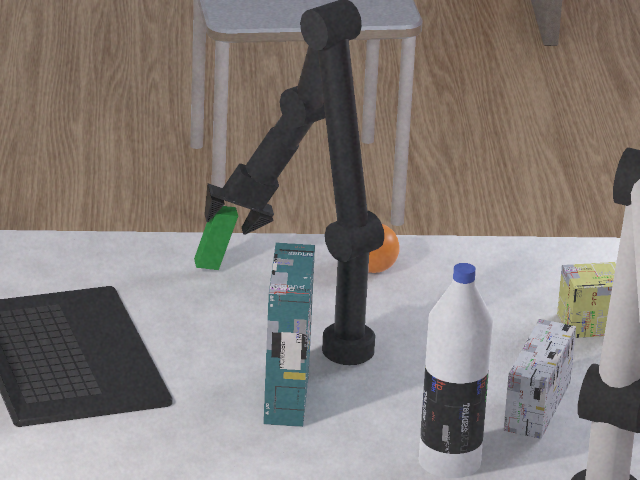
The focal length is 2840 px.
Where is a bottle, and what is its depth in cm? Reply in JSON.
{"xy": [456, 379], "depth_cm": 388.0}
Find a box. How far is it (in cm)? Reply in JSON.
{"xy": [586, 297], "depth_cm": 427.7}
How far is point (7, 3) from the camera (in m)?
6.842
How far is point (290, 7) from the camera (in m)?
5.769
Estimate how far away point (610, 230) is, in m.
5.962
